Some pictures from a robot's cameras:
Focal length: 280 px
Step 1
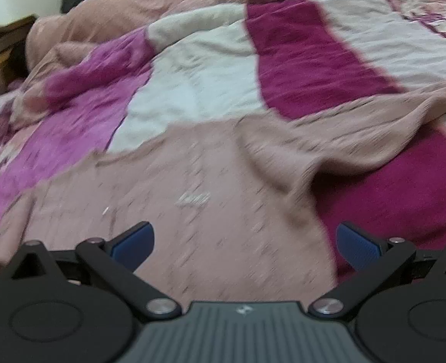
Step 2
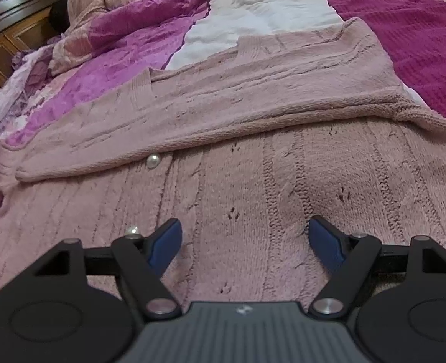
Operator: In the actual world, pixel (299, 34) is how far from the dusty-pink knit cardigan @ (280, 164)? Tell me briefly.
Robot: Approximately 0.226m.
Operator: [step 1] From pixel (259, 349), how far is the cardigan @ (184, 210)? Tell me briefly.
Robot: 0.249m or so.
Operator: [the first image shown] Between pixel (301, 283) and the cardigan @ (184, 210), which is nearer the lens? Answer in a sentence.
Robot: Pixel (301, 283) sits closer.
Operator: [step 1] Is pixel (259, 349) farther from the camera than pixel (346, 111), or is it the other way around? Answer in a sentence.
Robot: Pixel (346, 111) is deeper.
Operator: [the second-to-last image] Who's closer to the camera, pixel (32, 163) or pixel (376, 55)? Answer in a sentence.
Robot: Pixel (376, 55) is in front.
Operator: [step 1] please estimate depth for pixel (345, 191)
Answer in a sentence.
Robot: It's 0.238m away.
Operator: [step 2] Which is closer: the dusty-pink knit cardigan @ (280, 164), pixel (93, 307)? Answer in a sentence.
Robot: I'd say pixel (93, 307).
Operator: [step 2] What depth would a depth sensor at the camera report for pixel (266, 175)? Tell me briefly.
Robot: Roughly 0.173m.
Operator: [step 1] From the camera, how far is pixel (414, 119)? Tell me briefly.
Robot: Somewhere near 0.241m.
